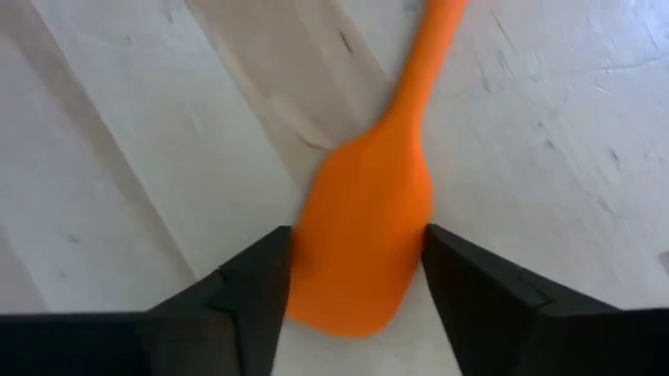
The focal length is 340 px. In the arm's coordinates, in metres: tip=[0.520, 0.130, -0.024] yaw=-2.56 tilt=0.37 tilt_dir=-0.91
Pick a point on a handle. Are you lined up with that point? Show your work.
Handle: pixel (424, 52)
Spot straight below the gripper: (366, 243)
Error right in the picture: about 0.013 m
Error up in the picture: about 0.051 m
Picture right, in the arm's axes = (cos(yaw), sin(yaw)) = (cos(-2.56), sin(-2.56)) = (-0.836, -0.549)
Picture up, in the arm's axes = (-sin(yaw), cos(yaw)) = (0.549, -0.836)
Move = error right * picture right + error up * picture up = 0.013 * (-0.836, -0.549) + 0.051 * (0.549, -0.836) = (0.017, -0.050) m
Target = tip + move = (0.520, 0.130) + (0.017, -0.050) = (0.537, 0.080) m
Length of the move = sqrt(0.017^2 + (-0.050)^2) = 0.053 m
Lined up (within 0.02 m)? 0.053 >= 0.02, so no
